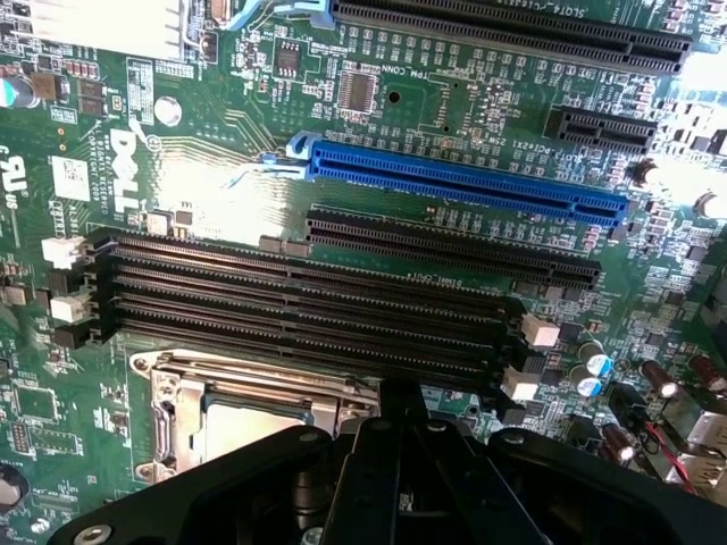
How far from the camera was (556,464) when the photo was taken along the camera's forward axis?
9.0 cm

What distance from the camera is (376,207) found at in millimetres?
140

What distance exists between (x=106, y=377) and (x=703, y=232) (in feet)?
0.709

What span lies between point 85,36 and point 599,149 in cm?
14.7

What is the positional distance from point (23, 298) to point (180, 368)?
0.200ft

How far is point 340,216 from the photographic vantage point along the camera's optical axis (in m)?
0.138

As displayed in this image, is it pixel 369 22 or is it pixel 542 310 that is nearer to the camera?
pixel 369 22

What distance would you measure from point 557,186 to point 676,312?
6.6 centimetres

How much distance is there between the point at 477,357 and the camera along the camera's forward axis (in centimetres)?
15.4

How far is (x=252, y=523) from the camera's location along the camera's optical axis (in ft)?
0.291

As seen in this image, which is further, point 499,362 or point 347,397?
point 347,397

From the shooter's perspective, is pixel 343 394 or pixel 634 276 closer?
pixel 634 276

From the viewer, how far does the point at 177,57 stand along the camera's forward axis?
0.122m

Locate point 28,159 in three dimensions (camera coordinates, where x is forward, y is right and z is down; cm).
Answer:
(14.2, -10.7, -3.8)

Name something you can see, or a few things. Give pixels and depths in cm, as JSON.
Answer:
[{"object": "metal-framed socket", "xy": [227, 426], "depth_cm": 16.9}, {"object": "green motherboard", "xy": [454, 125], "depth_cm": 12.9}]

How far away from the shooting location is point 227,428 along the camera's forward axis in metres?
0.170

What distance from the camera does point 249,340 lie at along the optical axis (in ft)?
0.518

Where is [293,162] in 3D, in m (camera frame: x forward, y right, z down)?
(0.123, -0.019, -0.032)
